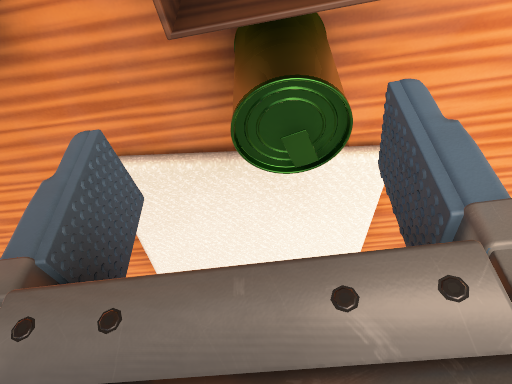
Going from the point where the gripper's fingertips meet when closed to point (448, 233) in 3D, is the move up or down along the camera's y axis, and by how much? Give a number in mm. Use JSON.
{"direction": "down", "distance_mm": 26}

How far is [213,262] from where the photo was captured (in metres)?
0.420

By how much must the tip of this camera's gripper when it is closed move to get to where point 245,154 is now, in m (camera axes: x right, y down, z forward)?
(-0.003, -0.004, 0.064)

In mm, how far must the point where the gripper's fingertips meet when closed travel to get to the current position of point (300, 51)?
73

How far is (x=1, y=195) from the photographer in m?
0.349

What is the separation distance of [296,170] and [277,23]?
81 millimetres

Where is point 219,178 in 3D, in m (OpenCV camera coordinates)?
(-0.032, -0.012, 0.311)

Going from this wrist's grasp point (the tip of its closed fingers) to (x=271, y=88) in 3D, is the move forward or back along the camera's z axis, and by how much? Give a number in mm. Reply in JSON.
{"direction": "forward", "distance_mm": 35}

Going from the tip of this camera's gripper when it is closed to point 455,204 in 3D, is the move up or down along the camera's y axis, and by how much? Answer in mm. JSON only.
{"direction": "down", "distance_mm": 19}

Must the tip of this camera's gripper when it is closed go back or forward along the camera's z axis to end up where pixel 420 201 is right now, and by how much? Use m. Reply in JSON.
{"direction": "back", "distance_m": 0.035}

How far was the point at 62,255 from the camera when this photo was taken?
9.5 cm

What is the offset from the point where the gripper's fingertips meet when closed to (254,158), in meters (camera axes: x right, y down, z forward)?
(0.002, -0.003, 0.069)

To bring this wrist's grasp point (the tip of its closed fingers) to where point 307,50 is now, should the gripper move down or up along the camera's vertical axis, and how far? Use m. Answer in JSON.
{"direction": "up", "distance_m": 0.054}

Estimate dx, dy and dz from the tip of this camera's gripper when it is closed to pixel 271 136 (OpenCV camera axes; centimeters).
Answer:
(1.1, -1.3, 5.7)

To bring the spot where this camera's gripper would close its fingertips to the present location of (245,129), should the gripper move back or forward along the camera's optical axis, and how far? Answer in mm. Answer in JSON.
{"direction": "forward", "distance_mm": 52}

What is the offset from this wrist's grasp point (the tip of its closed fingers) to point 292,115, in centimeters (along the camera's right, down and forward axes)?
(2.1, -2.2, 4.7)

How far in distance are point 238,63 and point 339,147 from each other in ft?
0.238

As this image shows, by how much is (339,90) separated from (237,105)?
1.89 inches

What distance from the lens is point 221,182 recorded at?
12.38 inches

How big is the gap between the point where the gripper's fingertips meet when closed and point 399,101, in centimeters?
5.3
